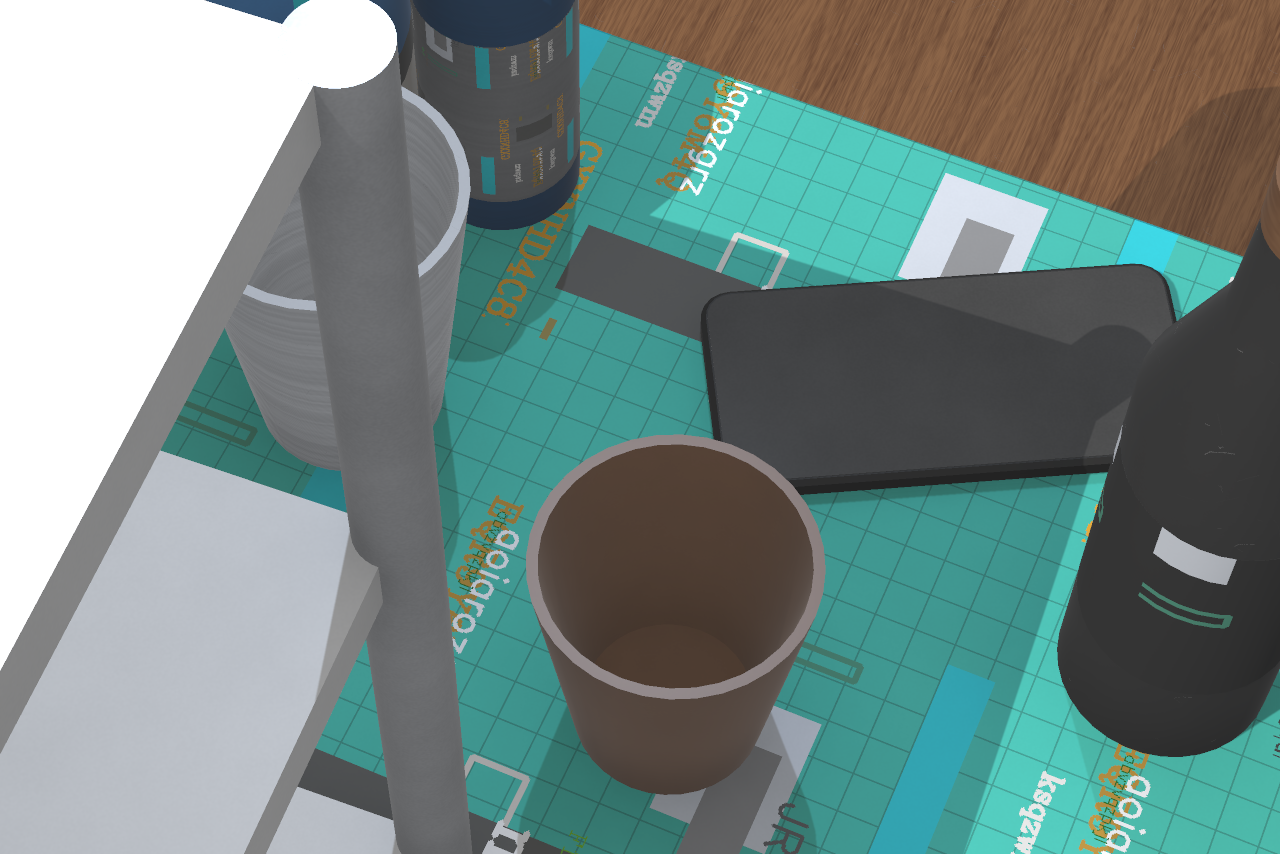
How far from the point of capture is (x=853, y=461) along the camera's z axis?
839 millimetres

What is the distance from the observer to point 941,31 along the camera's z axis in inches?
83.33

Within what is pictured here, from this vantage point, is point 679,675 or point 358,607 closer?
point 358,607

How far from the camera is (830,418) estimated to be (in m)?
0.847

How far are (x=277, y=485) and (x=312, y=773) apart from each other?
0.092 m

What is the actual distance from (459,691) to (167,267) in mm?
366

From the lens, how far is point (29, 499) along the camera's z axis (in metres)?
0.436

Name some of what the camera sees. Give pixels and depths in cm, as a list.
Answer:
- cup (673, 604): 80.9 cm

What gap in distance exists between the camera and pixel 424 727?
69.0 centimetres

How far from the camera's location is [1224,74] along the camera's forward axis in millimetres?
2100

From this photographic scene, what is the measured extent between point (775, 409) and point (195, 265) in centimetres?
40.6

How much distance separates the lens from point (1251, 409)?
666 mm

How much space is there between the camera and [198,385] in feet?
2.819

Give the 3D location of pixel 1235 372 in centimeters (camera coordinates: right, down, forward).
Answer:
(13.6, -1.2, 66.4)

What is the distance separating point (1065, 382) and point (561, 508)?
0.183 meters

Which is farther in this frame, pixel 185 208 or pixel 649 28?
pixel 649 28

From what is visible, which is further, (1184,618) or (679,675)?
(679,675)

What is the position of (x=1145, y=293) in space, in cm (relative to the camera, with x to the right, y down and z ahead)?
(15.2, -4.0, 87.1)
